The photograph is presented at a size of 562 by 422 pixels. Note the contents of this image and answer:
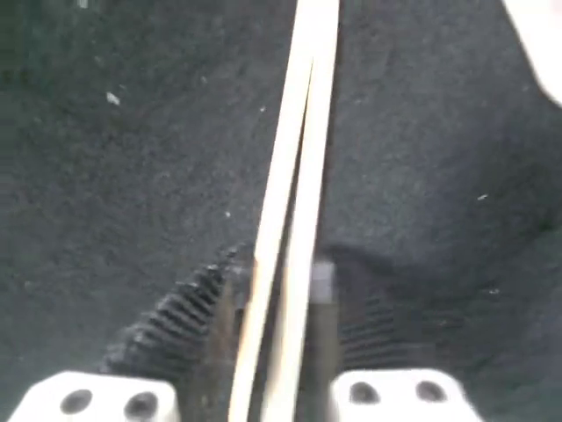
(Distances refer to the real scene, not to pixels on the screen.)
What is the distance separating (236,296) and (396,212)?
0.052 m

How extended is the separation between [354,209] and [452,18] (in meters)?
0.055

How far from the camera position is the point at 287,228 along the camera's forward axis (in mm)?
112

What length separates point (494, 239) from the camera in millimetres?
118

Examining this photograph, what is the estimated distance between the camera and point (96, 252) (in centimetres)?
11.9

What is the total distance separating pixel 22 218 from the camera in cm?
11.6

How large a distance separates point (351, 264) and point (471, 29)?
68 millimetres

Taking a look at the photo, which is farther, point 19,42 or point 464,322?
point 464,322

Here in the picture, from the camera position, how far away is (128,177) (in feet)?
0.367

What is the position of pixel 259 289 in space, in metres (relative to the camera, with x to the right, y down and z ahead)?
(-0.005, 0.025, 0.116)

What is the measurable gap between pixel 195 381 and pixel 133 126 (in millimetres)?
66

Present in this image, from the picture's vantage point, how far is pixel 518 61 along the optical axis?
10.3 cm

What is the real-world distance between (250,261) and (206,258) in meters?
0.015

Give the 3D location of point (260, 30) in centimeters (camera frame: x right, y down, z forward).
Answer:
(-0.4, -4.4, 10.0)

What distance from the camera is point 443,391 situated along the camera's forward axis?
7.5cm

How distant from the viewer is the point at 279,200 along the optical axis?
0.111 metres

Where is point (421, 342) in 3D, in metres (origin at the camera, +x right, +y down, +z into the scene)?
(0.033, 0.031, 0.090)

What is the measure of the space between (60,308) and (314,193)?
0.087 metres

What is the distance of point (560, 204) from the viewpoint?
114 millimetres

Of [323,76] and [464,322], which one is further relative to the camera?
[464,322]
